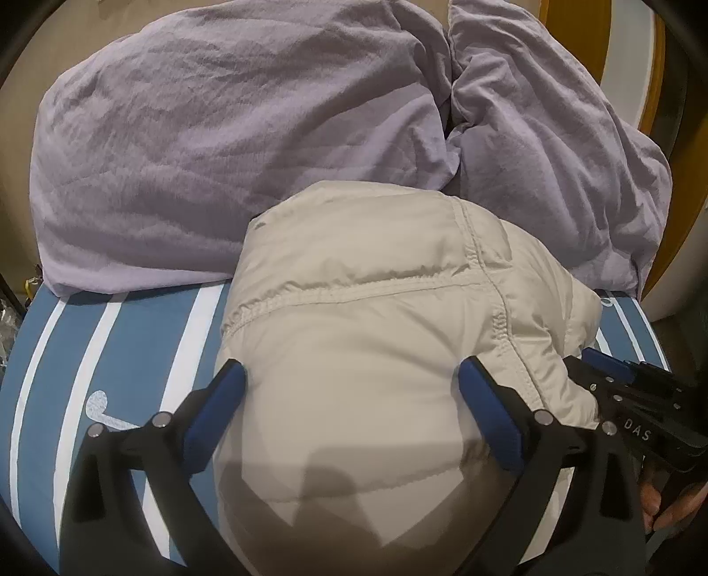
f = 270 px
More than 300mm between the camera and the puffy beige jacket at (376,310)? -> no
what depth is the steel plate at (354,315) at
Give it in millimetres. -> steel plate not visible
